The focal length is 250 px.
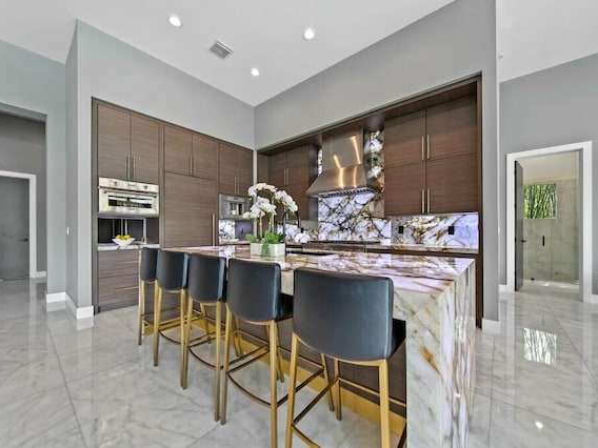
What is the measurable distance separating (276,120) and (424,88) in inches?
102

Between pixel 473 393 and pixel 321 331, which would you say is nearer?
pixel 321 331

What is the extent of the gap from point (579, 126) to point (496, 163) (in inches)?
100.0

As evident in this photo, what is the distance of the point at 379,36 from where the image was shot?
10.4 ft

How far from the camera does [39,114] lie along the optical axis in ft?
11.7

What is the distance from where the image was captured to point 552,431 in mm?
1292

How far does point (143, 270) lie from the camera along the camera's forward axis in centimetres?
230

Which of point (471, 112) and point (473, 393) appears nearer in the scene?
point (473, 393)

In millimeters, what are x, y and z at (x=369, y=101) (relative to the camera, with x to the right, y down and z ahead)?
(920, -1610, 3338)

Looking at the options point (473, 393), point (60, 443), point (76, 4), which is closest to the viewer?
point (60, 443)

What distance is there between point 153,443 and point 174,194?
3.21m

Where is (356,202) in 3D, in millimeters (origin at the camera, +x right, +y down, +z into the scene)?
(967, -362, 4281)

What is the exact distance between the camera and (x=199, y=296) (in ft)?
5.23

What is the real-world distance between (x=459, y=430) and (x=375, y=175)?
339 centimetres

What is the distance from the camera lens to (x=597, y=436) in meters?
1.25

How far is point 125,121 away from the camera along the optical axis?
3360 millimetres

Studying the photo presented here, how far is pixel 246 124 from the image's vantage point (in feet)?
16.2

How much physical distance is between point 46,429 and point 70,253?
2.81 m

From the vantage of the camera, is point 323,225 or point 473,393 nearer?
point 473,393

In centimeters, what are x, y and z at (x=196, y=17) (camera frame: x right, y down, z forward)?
(-117, -236, 291)

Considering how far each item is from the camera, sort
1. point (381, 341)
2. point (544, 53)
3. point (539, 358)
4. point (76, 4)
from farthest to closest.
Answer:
point (544, 53) > point (76, 4) > point (539, 358) > point (381, 341)

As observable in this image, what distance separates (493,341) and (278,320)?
2275mm

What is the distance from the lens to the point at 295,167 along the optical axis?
4743 mm
